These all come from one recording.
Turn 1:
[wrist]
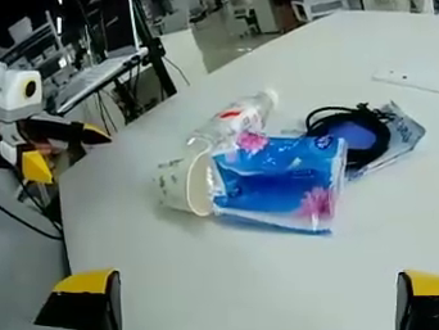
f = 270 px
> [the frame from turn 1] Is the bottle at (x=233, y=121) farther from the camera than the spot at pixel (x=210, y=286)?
yes
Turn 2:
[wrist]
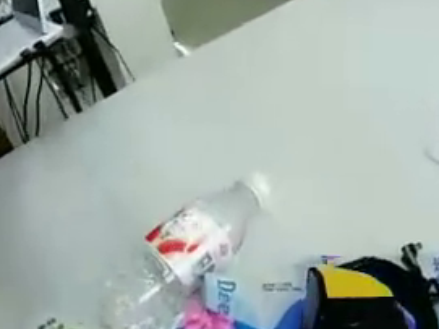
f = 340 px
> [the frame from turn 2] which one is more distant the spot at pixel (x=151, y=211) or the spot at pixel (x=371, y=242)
The spot at pixel (x=151, y=211) is farther.
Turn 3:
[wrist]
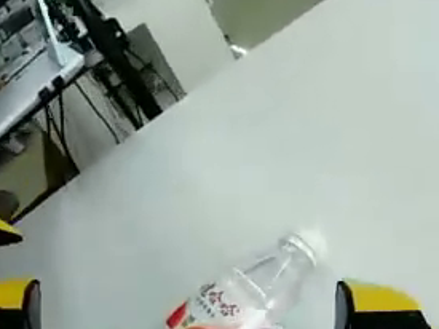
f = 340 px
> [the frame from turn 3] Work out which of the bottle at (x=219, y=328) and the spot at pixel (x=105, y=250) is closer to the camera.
The bottle at (x=219, y=328) sits closer.
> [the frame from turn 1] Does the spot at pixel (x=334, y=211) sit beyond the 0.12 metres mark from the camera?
yes
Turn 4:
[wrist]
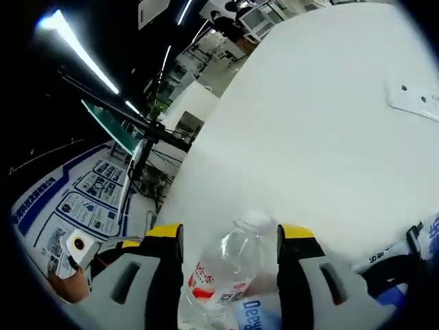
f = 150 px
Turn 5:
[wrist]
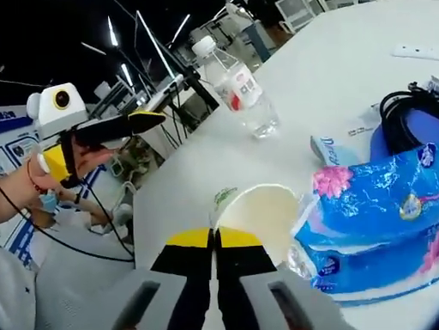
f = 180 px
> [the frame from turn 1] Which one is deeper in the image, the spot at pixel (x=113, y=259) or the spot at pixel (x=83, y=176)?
The farther one is the spot at pixel (x=83, y=176).
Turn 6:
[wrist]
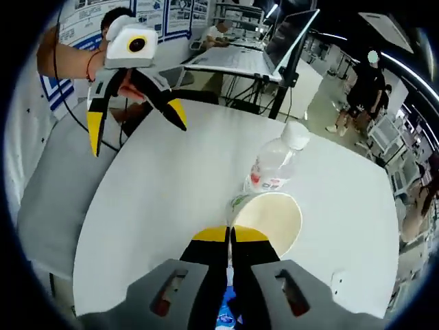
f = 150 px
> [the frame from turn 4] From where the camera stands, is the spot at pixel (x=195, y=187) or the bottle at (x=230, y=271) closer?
Closer: the bottle at (x=230, y=271)
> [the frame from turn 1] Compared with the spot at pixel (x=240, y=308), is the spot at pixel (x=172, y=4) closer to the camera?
no
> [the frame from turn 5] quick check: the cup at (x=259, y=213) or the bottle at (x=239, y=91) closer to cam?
The cup is nearer.
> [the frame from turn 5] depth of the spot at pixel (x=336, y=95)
Roughly 0.222 metres.
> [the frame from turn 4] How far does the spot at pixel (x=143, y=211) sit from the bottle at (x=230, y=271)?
Straight line: 2.963 metres.
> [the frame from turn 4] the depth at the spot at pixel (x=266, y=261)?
Close to 0.122 metres.
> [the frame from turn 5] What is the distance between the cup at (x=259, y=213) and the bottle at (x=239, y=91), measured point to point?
Roughly 0.171 metres in a straight line.
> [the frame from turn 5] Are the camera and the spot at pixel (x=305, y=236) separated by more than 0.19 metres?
no
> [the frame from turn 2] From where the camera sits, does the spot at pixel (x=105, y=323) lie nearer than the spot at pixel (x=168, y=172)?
yes
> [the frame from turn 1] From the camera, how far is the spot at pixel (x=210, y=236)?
Maybe 0.283 metres.
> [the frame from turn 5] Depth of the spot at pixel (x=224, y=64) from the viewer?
It's about 0.214 metres away.
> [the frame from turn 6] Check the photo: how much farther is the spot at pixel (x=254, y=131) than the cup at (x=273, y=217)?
Roughly 0.273 metres.
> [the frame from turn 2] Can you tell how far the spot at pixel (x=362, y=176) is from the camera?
Roughly 0.326 metres.
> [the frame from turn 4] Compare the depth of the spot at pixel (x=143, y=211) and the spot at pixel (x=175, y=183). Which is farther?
The spot at pixel (x=143, y=211).
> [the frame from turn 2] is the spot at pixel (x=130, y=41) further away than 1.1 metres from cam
yes
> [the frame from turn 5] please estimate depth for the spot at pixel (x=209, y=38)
I'd say 0.202 metres.
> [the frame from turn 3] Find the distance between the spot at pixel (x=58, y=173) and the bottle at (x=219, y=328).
They're about 2.201 metres apart.
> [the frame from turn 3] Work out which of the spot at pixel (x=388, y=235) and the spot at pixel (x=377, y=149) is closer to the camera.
The spot at pixel (x=388, y=235), it seems.
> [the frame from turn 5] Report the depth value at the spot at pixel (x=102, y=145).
Its depth is about 0.204 metres.
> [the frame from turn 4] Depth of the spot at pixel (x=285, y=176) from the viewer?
Close to 0.157 metres.
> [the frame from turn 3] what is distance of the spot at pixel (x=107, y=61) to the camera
The depth is 0.576 metres.
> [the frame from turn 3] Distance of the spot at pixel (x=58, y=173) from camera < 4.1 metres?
yes
